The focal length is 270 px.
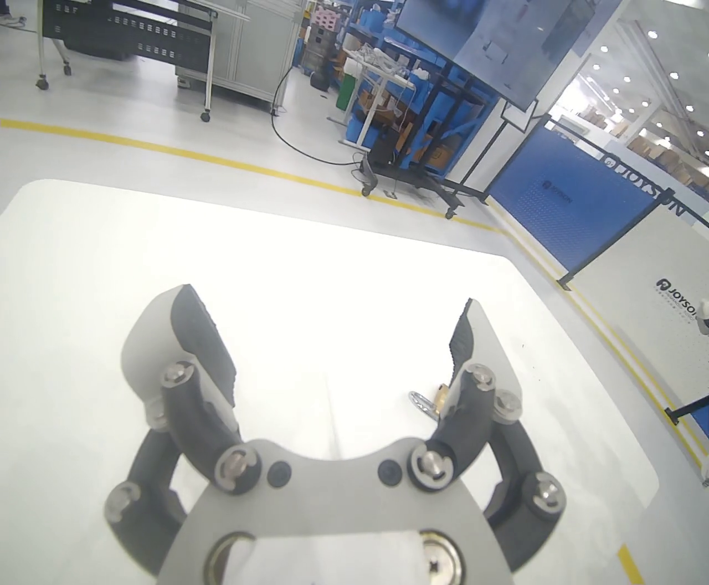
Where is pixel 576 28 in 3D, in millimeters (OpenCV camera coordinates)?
(1726, -1961, 1695)

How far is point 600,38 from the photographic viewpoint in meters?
2.185

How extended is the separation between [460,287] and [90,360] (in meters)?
0.574

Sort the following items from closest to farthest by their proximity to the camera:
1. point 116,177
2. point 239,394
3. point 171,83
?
1. point 239,394
2. point 116,177
3. point 171,83

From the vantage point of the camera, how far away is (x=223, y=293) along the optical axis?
325 millimetres

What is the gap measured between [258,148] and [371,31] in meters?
2.369

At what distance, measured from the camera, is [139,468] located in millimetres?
74

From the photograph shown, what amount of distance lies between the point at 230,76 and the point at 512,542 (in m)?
3.453

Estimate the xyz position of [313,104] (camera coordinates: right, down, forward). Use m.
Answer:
(-0.436, -2.632, 3.636)

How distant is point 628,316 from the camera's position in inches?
85.65

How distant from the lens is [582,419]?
17.68 inches

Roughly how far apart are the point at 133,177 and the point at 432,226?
2.304m

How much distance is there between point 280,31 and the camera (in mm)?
2306

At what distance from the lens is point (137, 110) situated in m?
1.830

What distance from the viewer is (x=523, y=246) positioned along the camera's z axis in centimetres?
315.6

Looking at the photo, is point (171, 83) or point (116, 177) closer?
point (116, 177)

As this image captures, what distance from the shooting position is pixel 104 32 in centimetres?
165.2

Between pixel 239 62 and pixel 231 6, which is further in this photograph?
pixel 239 62

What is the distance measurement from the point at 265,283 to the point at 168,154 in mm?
1888

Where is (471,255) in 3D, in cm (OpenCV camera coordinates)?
(32.4, -9.3, 67.0)

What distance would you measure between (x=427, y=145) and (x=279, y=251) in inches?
113.25

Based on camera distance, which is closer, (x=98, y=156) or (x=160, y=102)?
(x=98, y=156)

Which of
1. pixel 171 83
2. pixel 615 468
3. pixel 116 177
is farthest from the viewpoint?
pixel 171 83
